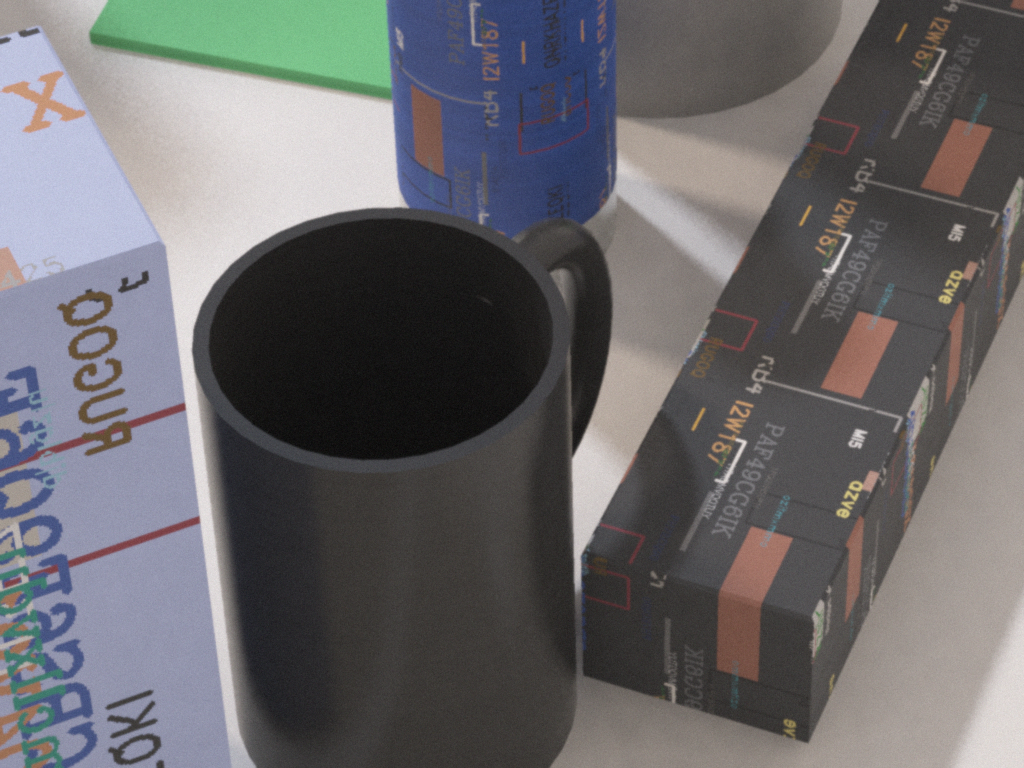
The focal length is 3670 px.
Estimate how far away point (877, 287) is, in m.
0.752
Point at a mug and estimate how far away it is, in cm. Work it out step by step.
Pixel: (410, 551)
Edges: (208, 487), (572, 487)
Size in pixels = 572 − 208 = 364 px
Physical size ≈ 6.6 cm
Distance from the camera = focal length × physical size ÷ size in pixels = 3670 × 6.6 ÷ 364 = 66.5 cm
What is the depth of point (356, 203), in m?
0.829
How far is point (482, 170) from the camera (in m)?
0.781
